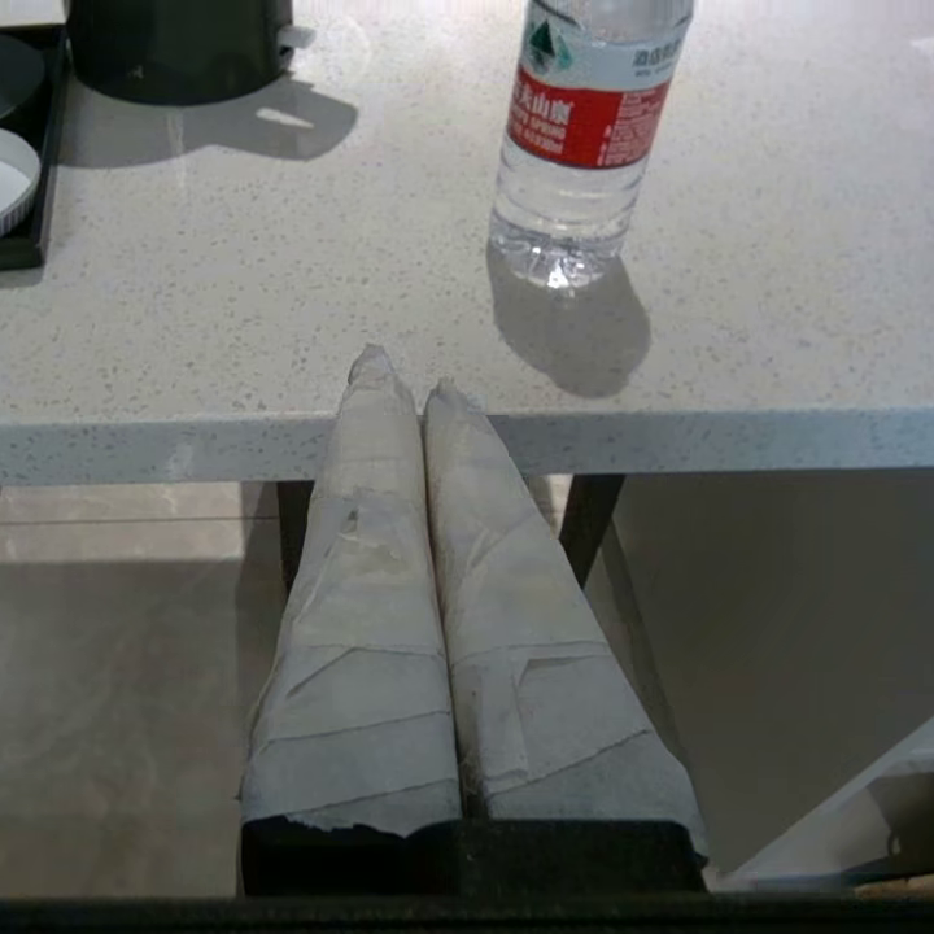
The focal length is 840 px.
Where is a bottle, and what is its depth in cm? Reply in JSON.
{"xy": [598, 43], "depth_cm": 28.9}
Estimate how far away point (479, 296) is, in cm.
36.0
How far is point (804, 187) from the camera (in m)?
0.42
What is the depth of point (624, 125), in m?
0.32
